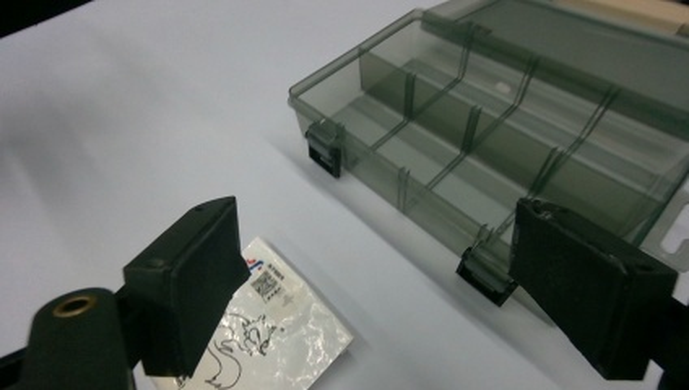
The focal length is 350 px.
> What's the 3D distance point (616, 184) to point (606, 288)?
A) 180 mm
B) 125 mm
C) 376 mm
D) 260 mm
B
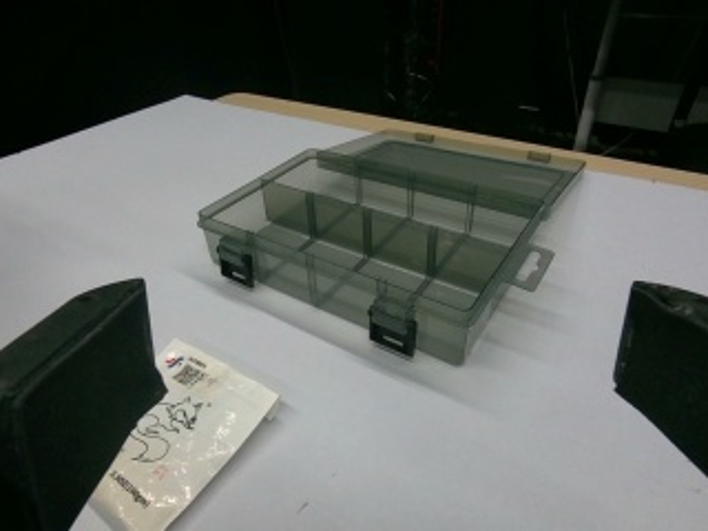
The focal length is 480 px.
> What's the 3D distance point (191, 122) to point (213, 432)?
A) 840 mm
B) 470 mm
B
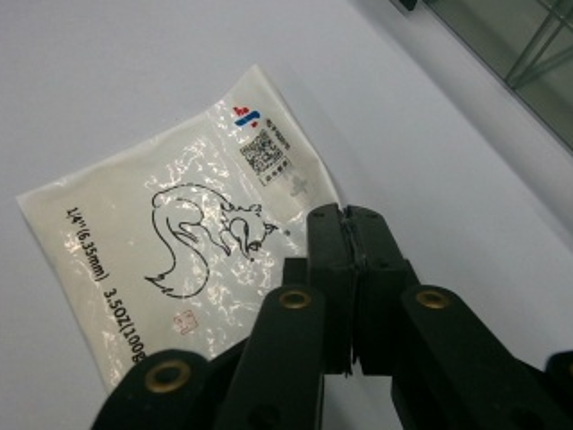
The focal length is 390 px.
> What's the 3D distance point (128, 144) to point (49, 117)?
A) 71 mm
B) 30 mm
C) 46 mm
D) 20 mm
B
